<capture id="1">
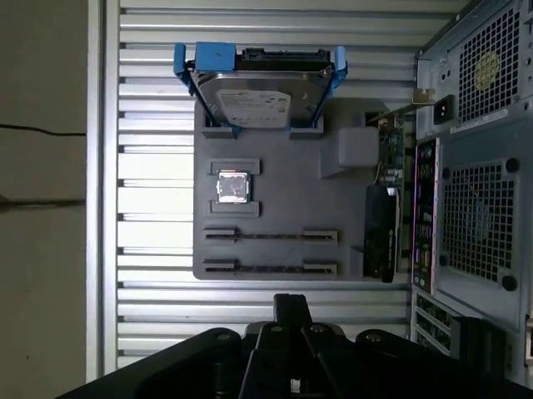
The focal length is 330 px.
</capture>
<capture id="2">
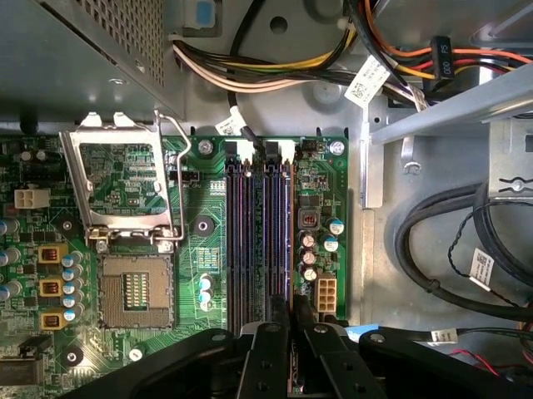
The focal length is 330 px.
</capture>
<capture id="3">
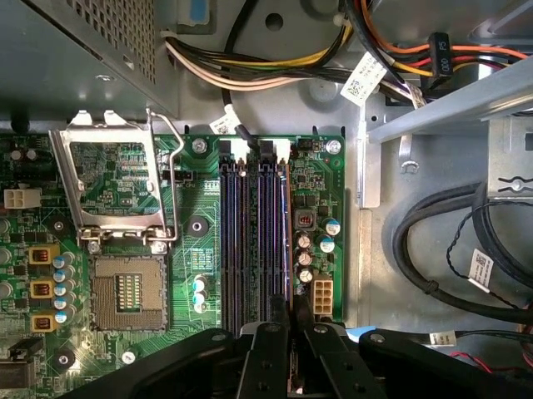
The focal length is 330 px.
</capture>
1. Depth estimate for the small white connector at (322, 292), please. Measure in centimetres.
17.2
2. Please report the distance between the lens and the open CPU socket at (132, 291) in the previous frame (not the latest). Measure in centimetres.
18.2
